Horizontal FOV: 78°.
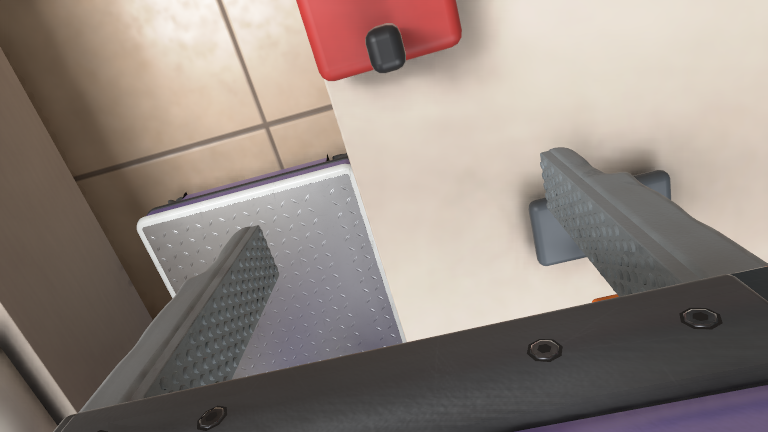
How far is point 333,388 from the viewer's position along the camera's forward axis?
70mm

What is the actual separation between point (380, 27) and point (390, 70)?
2.0 cm

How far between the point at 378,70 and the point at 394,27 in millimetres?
21

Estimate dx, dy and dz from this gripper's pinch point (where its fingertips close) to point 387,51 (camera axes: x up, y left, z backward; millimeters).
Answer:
(80, 5, -41)

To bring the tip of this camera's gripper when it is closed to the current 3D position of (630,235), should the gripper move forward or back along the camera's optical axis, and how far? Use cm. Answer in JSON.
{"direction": "back", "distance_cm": 7.9}

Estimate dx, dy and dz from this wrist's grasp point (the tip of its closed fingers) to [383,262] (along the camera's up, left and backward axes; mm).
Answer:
(-37, 7, -199)

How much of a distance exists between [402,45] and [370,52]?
0.016m

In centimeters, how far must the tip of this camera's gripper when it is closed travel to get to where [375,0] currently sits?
14.8

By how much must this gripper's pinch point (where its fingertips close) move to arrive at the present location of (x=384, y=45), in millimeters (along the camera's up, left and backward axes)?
(82, 7, -40)

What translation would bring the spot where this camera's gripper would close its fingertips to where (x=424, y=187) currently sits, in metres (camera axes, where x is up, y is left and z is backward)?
(0.022, -0.024, -0.173)

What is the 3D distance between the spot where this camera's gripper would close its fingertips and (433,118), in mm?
170

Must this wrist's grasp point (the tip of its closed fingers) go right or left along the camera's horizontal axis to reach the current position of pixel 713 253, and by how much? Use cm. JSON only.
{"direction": "right", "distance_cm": 5.7}

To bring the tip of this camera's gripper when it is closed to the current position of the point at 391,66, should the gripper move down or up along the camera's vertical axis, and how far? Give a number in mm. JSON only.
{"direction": "up", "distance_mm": 74}

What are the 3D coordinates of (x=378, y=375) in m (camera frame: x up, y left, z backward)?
(-0.024, 0.001, -0.070)

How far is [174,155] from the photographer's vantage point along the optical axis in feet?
3.843

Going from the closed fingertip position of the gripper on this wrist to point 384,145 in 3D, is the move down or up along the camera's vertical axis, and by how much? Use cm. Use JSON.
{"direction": "up", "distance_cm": 5.2}

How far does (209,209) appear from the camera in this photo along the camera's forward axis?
1.021 metres

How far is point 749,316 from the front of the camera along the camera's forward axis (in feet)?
0.200

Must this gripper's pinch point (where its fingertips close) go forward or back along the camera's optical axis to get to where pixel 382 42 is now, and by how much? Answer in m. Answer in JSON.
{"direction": "forward", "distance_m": 0.040}

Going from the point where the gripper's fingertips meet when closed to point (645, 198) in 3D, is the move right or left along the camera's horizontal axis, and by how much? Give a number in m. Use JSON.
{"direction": "right", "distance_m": 0.059}
